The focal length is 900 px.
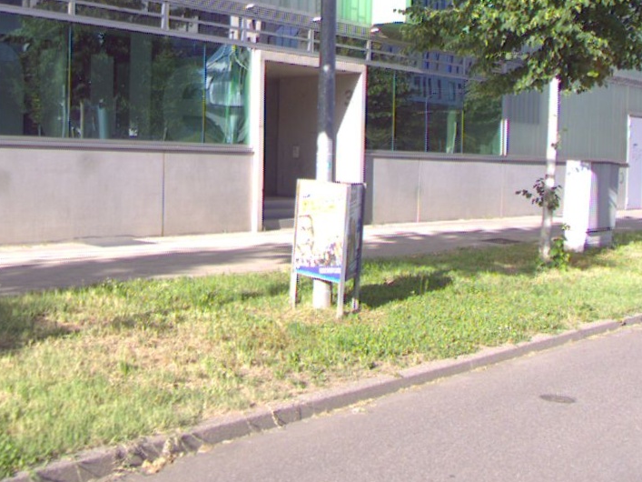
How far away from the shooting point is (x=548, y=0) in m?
12.2

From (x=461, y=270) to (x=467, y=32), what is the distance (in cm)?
396

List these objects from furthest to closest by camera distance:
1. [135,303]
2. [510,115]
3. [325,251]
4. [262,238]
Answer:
[510,115]
[262,238]
[325,251]
[135,303]

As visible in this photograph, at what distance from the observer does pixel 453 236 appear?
16113 millimetres

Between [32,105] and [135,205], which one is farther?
[32,105]

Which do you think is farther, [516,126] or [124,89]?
[516,126]

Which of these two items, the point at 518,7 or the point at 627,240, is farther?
the point at 627,240

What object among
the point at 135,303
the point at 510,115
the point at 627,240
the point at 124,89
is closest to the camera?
the point at 135,303

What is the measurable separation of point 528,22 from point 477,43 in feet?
3.26

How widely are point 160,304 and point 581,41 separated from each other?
6637mm

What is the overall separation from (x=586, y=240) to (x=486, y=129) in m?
6.90

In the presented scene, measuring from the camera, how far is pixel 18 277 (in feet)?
29.3

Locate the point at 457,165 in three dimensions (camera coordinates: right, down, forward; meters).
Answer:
(2.87, -1.65, 21.12)

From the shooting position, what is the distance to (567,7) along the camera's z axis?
11.8 m

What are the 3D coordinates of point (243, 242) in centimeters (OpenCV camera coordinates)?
(-113, 3, 1329)

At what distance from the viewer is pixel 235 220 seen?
1537cm

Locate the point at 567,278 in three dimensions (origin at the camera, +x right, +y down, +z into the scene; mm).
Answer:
(2801, 393, 11719)

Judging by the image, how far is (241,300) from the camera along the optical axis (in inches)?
351

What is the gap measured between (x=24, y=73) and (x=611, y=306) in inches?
499

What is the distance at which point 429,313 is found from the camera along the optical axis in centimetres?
882

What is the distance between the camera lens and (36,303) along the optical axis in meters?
7.62

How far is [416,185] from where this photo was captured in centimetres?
1983

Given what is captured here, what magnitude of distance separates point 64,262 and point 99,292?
204 centimetres
